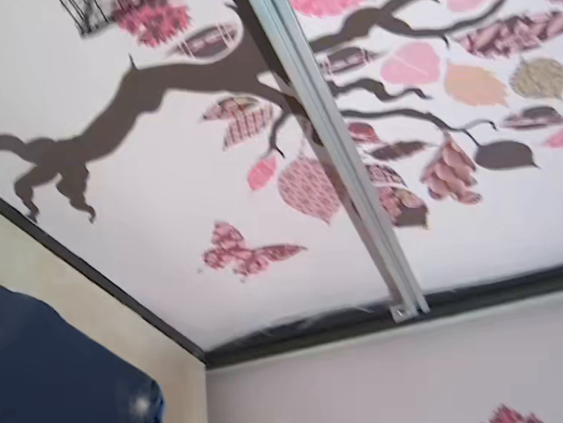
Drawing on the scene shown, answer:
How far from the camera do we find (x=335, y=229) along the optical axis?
0.848 metres

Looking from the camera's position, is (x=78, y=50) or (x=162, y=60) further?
(x=162, y=60)

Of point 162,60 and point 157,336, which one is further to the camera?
point 157,336

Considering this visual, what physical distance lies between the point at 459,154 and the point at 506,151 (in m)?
0.056

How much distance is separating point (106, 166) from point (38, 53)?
0.186 m

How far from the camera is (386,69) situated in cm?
60.8

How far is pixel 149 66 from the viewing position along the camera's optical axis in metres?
0.548

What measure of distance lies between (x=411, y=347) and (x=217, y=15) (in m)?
0.708

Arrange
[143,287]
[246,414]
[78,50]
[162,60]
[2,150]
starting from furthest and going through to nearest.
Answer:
[246,414] → [143,287] → [2,150] → [162,60] → [78,50]

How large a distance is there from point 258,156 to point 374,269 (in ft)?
1.179

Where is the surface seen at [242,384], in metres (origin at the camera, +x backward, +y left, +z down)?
(-1.079, 0.092, 0.339)

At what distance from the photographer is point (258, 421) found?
1031 millimetres

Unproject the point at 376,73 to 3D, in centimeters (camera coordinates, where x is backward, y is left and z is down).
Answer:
(-61.2, -9.5, -14.4)

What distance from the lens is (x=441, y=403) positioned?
3.126 feet

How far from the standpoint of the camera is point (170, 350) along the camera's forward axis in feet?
3.034

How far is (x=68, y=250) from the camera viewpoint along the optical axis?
74.2 centimetres

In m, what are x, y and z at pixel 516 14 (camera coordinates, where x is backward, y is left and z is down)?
(-0.581, -0.218, -0.182)

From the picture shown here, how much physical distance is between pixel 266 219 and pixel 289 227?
43 millimetres

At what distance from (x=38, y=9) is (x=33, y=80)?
3.42 inches

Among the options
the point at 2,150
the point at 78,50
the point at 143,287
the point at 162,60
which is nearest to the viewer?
the point at 78,50

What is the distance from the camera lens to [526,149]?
0.745 meters

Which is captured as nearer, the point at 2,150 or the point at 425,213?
the point at 2,150

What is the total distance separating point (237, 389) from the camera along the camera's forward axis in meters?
1.080
